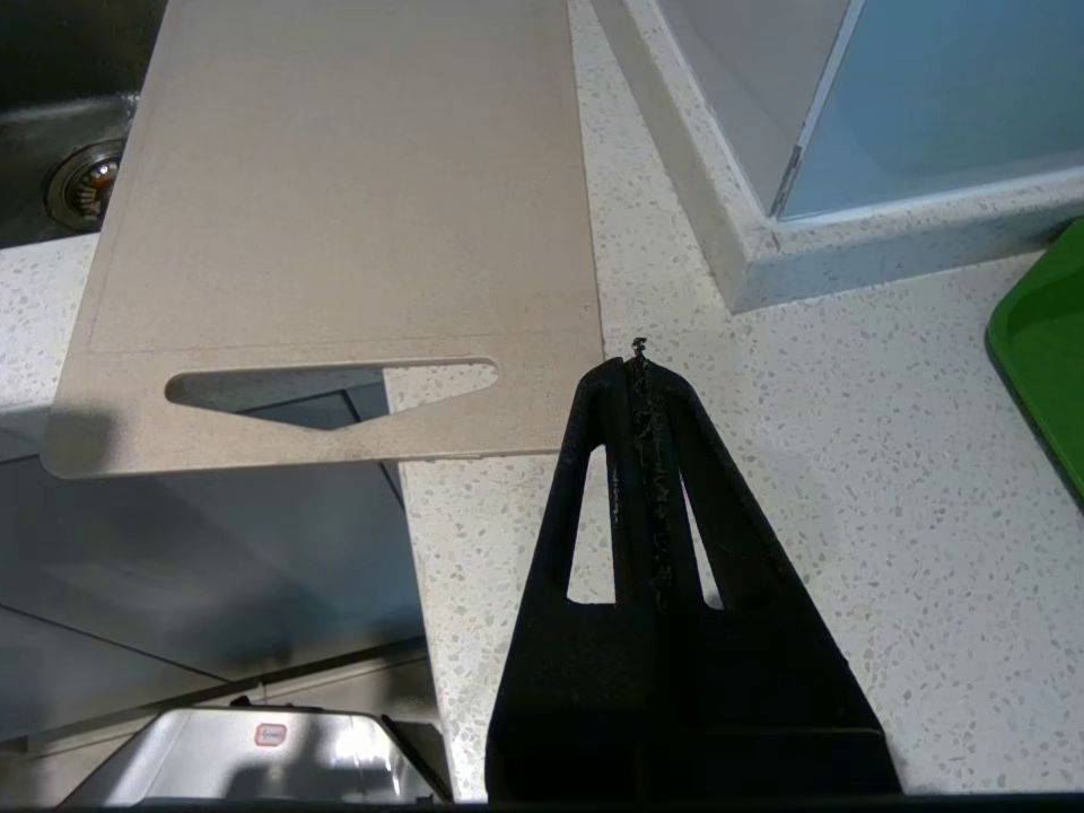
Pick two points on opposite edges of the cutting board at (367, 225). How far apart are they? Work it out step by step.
Actual span ≈ 25.5 cm
Endpoints: (99, 240), (587, 214)
Apparent span = √((587 − 99)² + (240 − 214)²) = 489 px
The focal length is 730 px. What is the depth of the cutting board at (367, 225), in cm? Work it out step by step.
Depth = focal length × actual span ÷ apparent span = 730 × 25.5 ÷ 489 = 38.1 cm
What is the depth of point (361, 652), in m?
1.131
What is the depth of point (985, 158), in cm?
32.7
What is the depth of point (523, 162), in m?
0.405
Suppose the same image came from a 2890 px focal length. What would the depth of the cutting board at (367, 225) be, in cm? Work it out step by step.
Depth = focal length × actual span ÷ apparent span = 2890 × 25.5 ÷ 489 = 150.7 cm
